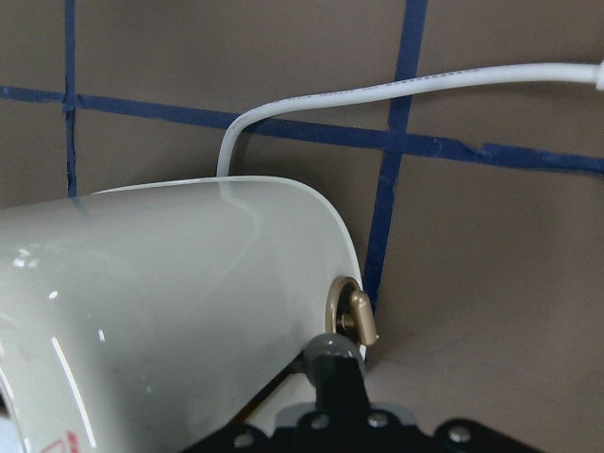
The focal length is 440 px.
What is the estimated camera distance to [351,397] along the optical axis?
127 mm

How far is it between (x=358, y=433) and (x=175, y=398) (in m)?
0.051

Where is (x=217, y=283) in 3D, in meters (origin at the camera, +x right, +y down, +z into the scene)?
(-0.030, 0.020, 0.147)

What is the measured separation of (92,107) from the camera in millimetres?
311

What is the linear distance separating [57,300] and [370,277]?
0.533 feet

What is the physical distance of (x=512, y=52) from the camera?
19.2cm

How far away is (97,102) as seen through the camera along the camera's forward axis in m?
0.308

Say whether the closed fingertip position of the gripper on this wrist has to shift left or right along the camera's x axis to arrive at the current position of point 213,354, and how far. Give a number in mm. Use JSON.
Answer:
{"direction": "left", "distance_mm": 40}

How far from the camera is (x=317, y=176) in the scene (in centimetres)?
24.5

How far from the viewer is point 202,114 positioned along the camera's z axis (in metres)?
0.271

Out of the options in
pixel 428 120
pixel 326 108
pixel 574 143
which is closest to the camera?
pixel 574 143

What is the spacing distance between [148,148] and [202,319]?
19.4 centimetres

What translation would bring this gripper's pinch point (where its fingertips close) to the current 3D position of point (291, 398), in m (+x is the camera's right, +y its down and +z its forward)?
(-0.017, 0.005, 0.001)

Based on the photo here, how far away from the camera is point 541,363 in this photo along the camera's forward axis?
0.211 meters

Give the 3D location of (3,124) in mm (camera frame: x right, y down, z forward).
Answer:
(-253, -83, 360)

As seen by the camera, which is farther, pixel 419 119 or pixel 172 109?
pixel 172 109

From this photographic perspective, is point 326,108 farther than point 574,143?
Yes

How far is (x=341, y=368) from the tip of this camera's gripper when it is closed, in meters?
0.018

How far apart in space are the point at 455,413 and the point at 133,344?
7.30 inches

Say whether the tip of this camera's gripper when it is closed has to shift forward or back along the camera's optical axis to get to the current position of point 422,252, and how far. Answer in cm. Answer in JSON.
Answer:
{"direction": "forward", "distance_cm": 6.7}

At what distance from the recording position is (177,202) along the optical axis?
0.170 meters

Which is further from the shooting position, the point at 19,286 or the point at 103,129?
the point at 103,129

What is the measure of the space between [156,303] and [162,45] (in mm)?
205

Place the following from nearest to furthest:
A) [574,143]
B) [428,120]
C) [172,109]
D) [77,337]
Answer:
[77,337], [574,143], [428,120], [172,109]

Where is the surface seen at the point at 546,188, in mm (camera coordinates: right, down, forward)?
(108, -16, 196)

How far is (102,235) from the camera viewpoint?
0.136 m

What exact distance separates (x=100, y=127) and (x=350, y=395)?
272mm
